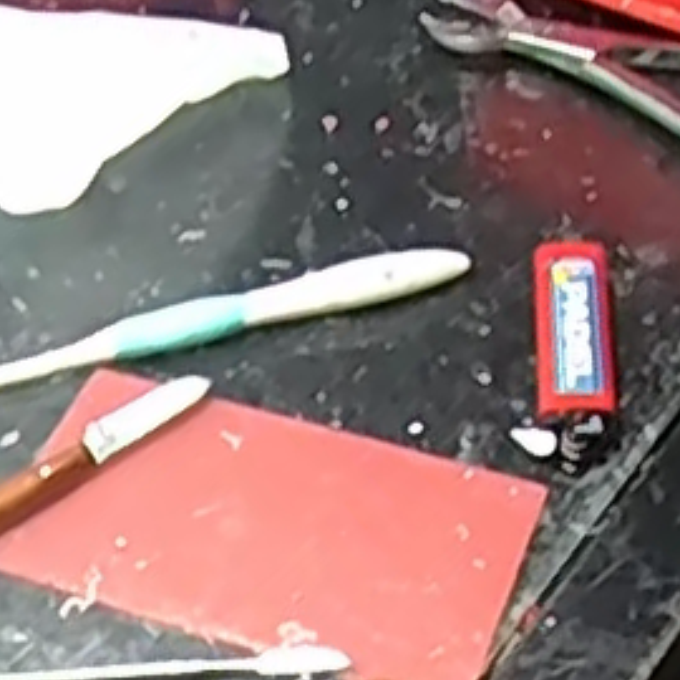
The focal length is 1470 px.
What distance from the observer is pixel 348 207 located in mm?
495

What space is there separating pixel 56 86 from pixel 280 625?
8.64 inches

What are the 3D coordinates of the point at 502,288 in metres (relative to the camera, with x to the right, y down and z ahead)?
(0.052, -0.016, 0.466)

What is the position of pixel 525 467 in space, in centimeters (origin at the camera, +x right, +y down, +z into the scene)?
(5.3, 3.7, 42.0)

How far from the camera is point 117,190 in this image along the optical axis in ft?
1.69

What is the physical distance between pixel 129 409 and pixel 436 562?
10.4 centimetres

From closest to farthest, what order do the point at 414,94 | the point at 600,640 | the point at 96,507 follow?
the point at 600,640, the point at 96,507, the point at 414,94

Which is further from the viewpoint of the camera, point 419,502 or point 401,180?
point 401,180

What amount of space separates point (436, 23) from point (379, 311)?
142 millimetres

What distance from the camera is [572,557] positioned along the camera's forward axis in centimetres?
40.3

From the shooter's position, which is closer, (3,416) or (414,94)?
(3,416)

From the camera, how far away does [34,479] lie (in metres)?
0.42

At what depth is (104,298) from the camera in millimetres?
479

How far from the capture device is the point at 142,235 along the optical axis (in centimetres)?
49.5

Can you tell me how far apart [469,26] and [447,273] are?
13.3 cm

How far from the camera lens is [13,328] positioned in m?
0.47

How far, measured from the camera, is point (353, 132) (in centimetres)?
52.1

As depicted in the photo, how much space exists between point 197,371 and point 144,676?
0.11m

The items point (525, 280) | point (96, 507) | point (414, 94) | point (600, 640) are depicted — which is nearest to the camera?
point (600, 640)

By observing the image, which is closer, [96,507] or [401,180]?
[96,507]

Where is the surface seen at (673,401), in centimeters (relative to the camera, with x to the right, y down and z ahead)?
(9.9, 1.8, 43.4)

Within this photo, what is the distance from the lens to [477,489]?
16.19 inches

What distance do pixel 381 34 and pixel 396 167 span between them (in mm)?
74
